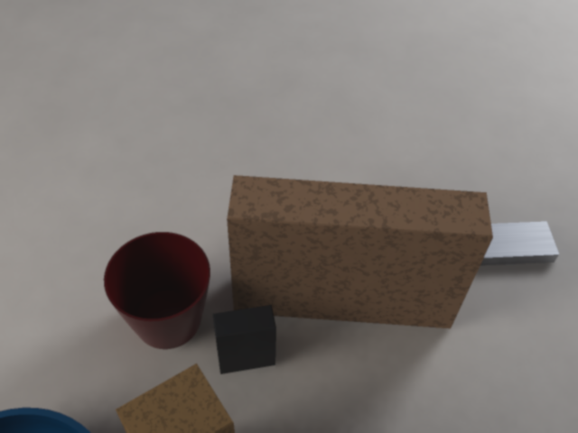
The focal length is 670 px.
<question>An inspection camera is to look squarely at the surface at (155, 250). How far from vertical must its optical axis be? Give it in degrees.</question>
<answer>80 deg.</answer>
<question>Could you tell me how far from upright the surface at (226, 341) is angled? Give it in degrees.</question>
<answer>0 deg.</answer>
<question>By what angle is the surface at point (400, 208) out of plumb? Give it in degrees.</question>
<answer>90 deg.</answer>
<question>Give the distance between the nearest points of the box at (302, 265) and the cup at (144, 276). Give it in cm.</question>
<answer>1.2 centimetres.</answer>
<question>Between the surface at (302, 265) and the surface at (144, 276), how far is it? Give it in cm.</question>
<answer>11.2 centimetres.</answer>
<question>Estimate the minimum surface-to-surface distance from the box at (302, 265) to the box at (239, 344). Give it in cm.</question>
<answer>2.0 centimetres.</answer>
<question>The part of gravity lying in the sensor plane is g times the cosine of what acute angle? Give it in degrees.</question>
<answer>53 deg.</answer>
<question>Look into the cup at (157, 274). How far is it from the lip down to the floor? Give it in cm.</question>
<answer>5.4 centimetres.</answer>
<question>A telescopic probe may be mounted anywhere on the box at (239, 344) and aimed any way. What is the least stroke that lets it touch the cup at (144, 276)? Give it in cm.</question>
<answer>1.0 centimetres.</answer>
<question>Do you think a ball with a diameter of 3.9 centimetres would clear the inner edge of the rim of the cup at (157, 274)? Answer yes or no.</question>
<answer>Yes.</answer>
